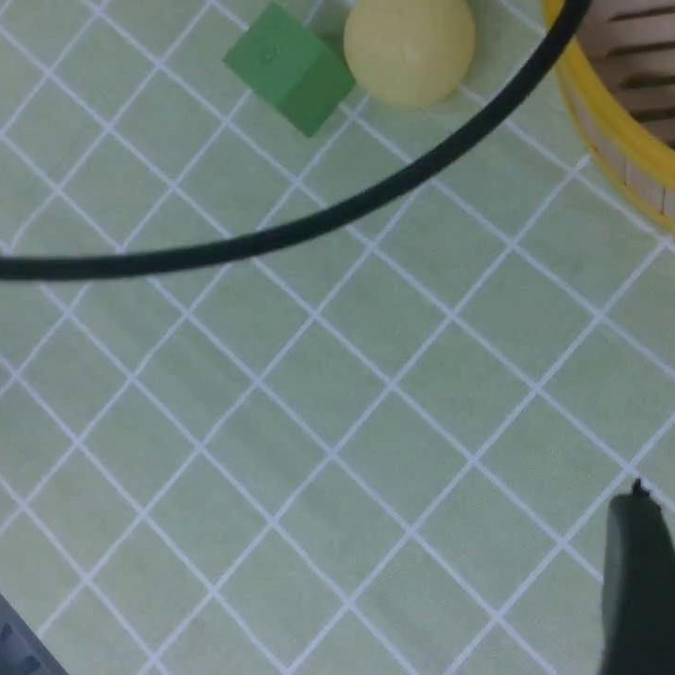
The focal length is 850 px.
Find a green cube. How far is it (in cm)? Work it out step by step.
Pixel: (279, 57)
Edges: (265, 99), (318, 37)
Apparent span = √((318 - 265)² + (99 - 37)²) = 82 px
Real span ≈ 3.4 cm
Depth = focal length · real span / apparent span = 850 · 3.4 / 82 = 35.2 cm
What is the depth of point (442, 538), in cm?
34.6
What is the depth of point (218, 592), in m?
0.37
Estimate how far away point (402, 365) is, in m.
0.36
